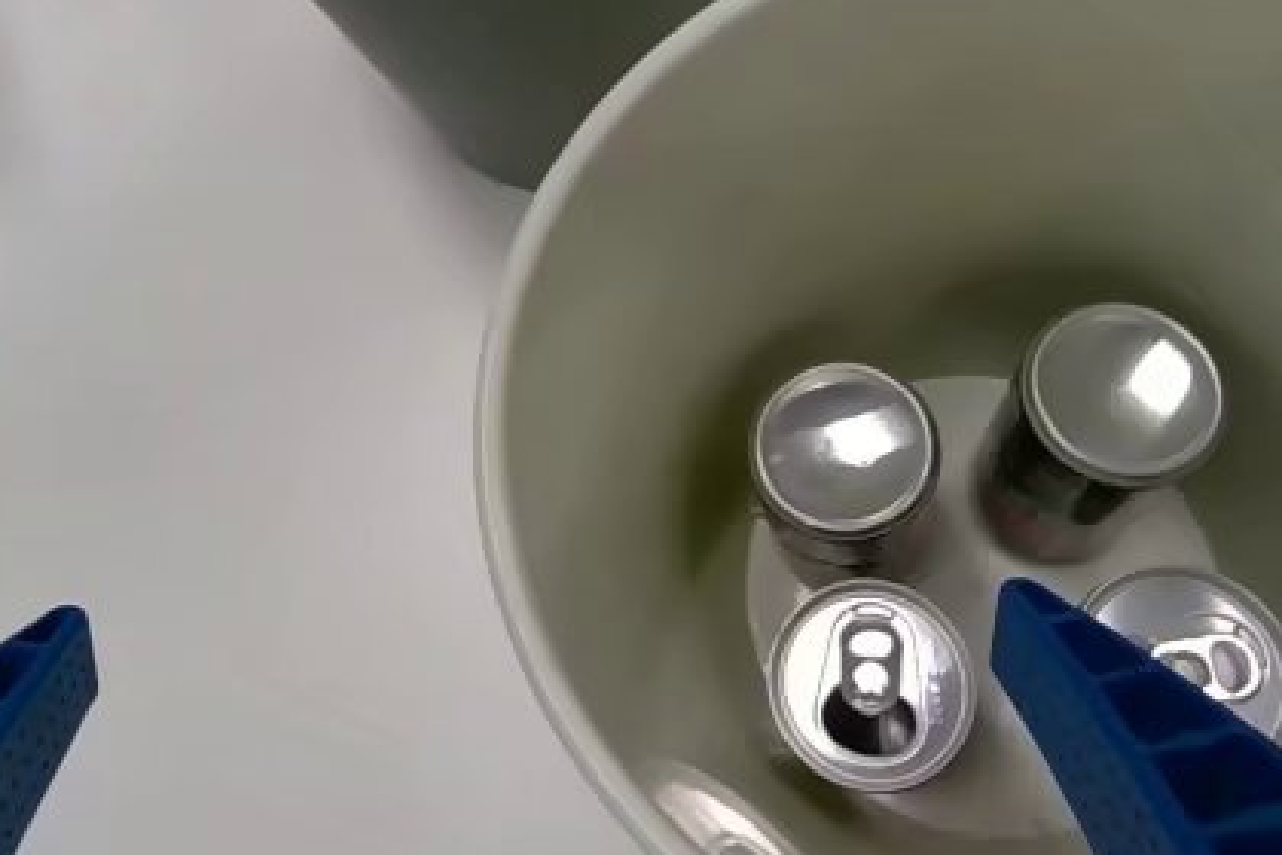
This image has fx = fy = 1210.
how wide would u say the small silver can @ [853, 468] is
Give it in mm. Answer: 53 mm
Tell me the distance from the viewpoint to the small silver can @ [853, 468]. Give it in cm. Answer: 35.2 cm
